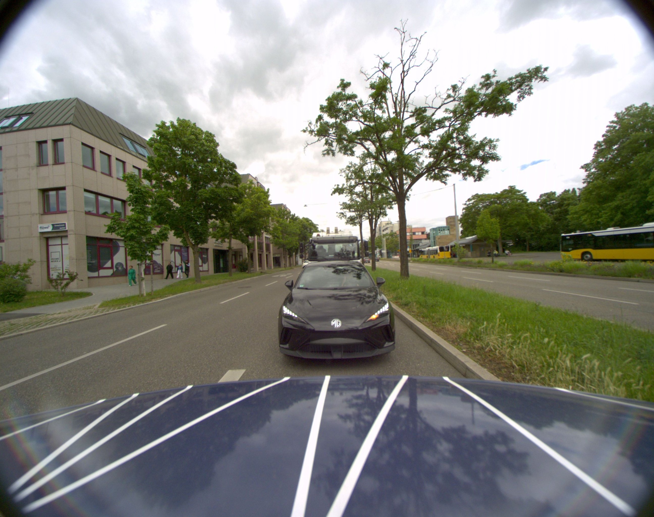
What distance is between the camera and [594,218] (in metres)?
24.4

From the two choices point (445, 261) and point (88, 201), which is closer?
point (88, 201)

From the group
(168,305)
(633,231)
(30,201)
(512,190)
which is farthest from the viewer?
(512,190)

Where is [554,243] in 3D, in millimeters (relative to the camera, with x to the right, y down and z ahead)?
(49105, -3825, 49768)

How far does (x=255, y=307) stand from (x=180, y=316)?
2.37 m

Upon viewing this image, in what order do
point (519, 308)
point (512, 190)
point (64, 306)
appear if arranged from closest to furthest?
point (519, 308) < point (64, 306) < point (512, 190)

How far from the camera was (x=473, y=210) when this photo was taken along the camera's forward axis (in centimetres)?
4380

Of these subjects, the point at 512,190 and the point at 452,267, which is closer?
the point at 452,267

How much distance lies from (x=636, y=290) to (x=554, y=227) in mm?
59521

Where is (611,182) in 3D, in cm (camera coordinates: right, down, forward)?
(2884, -803, 2341)

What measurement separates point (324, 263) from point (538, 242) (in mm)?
71677

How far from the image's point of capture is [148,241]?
11.3 meters

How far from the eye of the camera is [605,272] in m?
12.6

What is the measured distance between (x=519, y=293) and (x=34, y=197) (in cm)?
2899

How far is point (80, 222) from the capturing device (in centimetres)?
1562

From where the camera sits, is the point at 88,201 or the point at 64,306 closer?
the point at 64,306

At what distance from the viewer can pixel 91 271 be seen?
1657 cm

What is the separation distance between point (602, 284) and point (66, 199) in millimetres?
35075

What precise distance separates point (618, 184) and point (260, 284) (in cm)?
3744

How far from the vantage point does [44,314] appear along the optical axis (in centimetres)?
931

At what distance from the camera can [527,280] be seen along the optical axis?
13717mm

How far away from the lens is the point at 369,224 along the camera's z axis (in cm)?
2087

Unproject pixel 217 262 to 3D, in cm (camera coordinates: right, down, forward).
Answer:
(-1651, 18, 3417)
